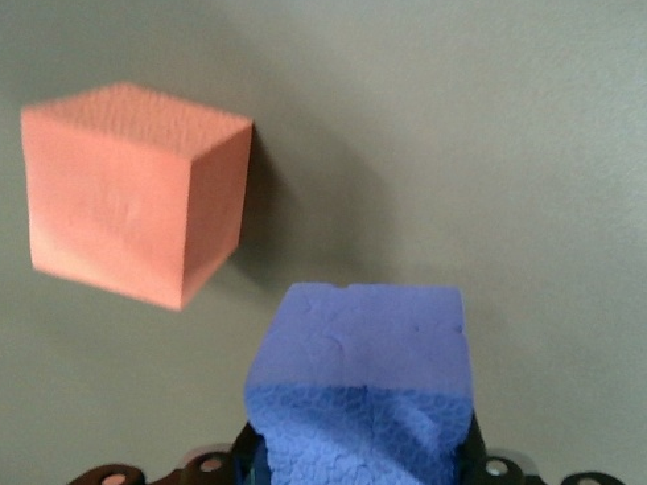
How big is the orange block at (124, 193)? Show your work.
True size ≈ 8.3 cm
Endpoints: (97, 287), (154, 91)
Size in the image = √((154 - 97)² + (287 - 91)²) = 204 px
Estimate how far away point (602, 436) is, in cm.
27.3
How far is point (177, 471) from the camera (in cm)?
12.1
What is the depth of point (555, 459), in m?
0.284
